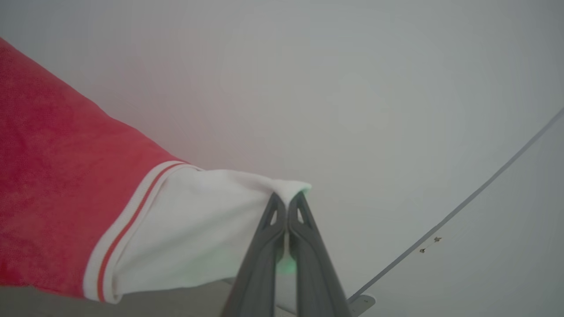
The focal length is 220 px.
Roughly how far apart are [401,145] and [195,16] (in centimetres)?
29.9

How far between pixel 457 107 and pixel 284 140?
0.711 feet

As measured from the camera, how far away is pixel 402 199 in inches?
12.53

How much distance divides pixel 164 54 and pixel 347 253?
16.12 inches

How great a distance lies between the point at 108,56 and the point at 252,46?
0.631 ft

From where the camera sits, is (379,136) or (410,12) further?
(379,136)

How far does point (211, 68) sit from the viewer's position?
268 mm

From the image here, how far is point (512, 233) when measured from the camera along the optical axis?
1.234 feet

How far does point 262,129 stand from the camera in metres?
0.29

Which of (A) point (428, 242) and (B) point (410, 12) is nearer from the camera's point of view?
(B) point (410, 12)

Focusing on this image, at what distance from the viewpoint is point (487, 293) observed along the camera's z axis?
0.44m

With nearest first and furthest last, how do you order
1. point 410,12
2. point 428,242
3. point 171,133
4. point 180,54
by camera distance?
point 410,12 → point 180,54 → point 171,133 → point 428,242

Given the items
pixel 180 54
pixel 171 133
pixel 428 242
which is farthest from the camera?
pixel 428 242

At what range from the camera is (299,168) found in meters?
0.31

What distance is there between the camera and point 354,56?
246 millimetres

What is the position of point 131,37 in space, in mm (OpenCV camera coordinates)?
(-185, -150, 261)

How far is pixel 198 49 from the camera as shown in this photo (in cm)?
26.0

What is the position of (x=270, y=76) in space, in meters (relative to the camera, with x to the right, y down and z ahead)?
(-0.013, -0.100, 0.266)

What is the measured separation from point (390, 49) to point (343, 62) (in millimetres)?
52

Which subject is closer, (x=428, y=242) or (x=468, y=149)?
(x=468, y=149)

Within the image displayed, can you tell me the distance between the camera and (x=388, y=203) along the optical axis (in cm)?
32.3

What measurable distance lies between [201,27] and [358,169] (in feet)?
0.88

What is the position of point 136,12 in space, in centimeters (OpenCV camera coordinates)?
(-17.1, -17.4, 24.8)
